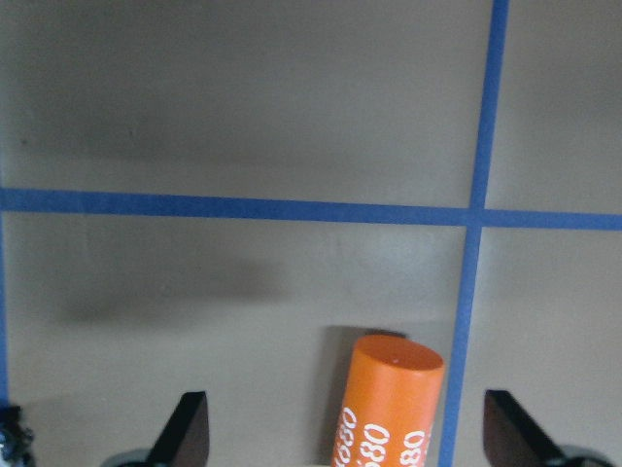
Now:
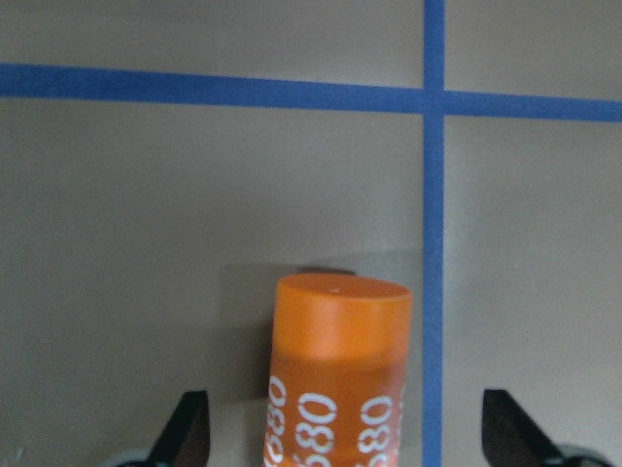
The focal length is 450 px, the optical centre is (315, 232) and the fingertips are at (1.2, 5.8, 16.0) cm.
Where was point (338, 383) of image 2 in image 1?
[391, 420]
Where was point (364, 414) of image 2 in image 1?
[406, 441]
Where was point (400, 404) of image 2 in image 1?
[429, 435]
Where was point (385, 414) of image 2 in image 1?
[419, 442]
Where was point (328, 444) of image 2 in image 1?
[381, 456]
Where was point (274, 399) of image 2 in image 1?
[347, 422]
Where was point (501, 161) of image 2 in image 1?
[524, 260]
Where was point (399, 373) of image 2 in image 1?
[431, 416]
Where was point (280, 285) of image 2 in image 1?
[355, 348]
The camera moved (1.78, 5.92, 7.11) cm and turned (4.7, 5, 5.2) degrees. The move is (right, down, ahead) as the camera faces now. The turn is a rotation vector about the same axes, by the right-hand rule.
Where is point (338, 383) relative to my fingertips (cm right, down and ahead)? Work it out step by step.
Match in image 1: (391, 420)
Lens distortion: small
Corrected for the turn = (391, 420) rotated by (-4.7, -5, -5.2) degrees = (372, 456)
Disparity in y = 456 - 383 = 73 px
Pixels from centre = 456 - 232 = 224 px
Depth = (focal length * move down - pixels from centre * move ahead) / disparity = (450 * 5.92 - 224 * 7.11) / 73 = (2664 - 1592.64) / 73 = 1071.36 / 73 = 14.7 cm
Right of the camera = (x - centre x) * depth / focal length = (338 - 315) * 14.7 / 450 = 0.8 cm
Down from the camera = (y - centre y) * depth / focal length = (383 - 232) * 14.7 / 450 = 4.9 cm
Offset = (right, down, depth) - fingertips = (0.8, 4.9, 14.7) - (1.2, 5.8, 16.0) = (-0.4, -0.9, -1.3) cm
Would the fingertips close on that exact spot? maybe
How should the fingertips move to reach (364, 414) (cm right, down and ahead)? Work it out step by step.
Match in image 1: (406, 441)
Lens distortion: small
Corrected for the turn = (406, 441) rotated by (-4.7, -5, -5.2) degrees = (389, 476)
Disparity in y = 476 - 414 = 62 px
Pixels from centre = 476 - 232 = 244 px
Depth = (focal length * move down - pixels from centre * move ahead) / disparity = (450 * 5.92 - 244 * 7.11) / 62 = (2664 - 1734.84) / 62 = 929.16 / 62 = 15.0 cm
Right of the camera = (x - centre x) * depth / focal length = (364 - 315) * 15.0 / 450 = 1.6 cm
Down from the camera = (y - centre y) * depth / focal length = (414 - 232) * 15.0 / 450 = 6.1 cm
Offset = (right, down, depth) - fingertips = (1.6, 6.1, 15.0) - (1.2, 5.8, 16.0) = (0.4, 0.3, -1.0) cm
Would the fingertips close on that exact spot? yes
